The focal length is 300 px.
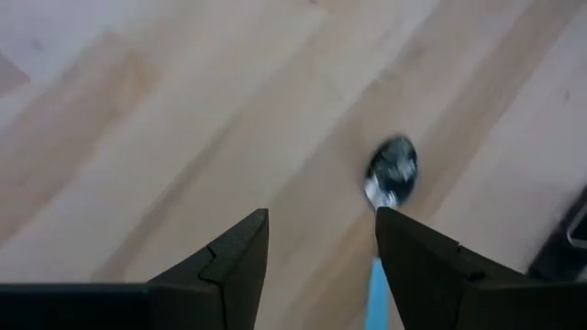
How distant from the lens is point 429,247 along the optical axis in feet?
0.236

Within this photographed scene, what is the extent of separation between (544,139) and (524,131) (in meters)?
0.013

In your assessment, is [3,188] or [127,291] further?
[3,188]

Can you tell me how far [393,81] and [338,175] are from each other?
63 millimetres

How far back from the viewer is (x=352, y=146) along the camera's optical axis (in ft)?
0.545

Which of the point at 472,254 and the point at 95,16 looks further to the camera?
the point at 95,16

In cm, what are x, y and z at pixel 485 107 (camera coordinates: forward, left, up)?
(17.3, -11.1, 3.5)

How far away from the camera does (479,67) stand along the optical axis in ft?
0.574

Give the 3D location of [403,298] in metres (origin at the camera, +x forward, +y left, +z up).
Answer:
(0.085, -0.031, -0.037)

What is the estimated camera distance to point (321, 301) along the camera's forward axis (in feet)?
0.519

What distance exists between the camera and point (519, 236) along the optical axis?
0.167 m

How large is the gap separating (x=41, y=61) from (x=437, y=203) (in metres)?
0.230

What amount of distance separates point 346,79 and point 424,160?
6.4 centimetres

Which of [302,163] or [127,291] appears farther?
[302,163]

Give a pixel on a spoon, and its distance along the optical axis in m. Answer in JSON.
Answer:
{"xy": [393, 170], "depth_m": 0.163}

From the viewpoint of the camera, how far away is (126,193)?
156mm

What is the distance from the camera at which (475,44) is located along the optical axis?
0.176 meters

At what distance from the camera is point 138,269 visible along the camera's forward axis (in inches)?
6.03
